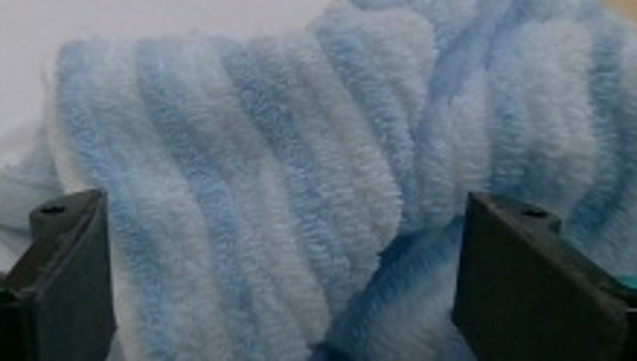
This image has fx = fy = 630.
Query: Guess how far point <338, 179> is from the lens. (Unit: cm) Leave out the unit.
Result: 12.4
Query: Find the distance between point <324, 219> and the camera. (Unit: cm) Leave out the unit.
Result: 12.1
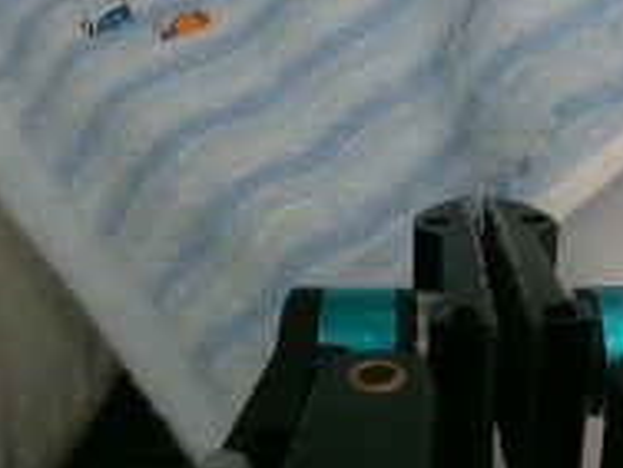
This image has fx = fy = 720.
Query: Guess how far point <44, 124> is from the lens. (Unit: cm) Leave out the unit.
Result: 15.5
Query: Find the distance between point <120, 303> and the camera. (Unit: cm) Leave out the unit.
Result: 12.3
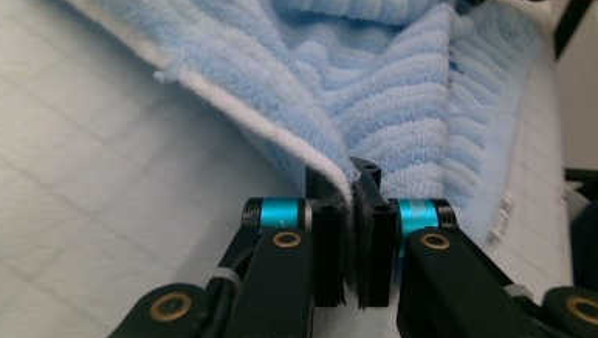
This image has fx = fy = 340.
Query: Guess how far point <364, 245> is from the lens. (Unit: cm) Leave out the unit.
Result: 8.0
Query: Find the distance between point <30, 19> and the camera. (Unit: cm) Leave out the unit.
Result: 12.2
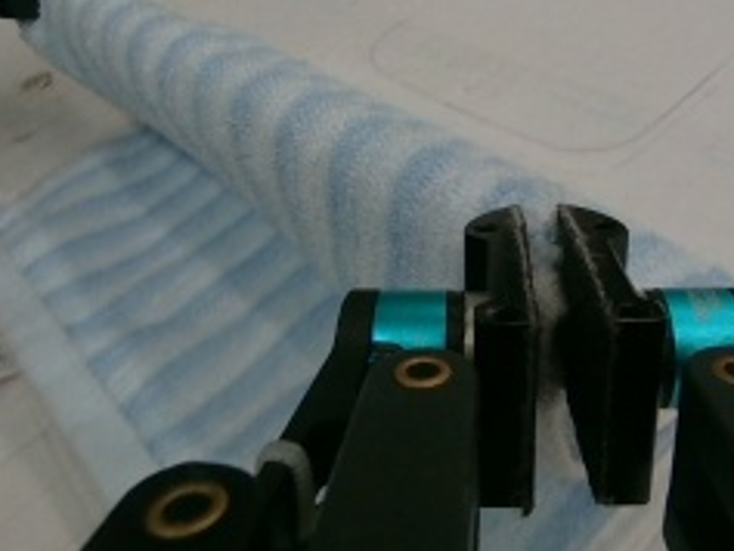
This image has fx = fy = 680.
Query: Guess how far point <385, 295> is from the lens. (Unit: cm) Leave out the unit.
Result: 8.9
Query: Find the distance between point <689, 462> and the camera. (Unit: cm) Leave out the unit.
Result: 6.7
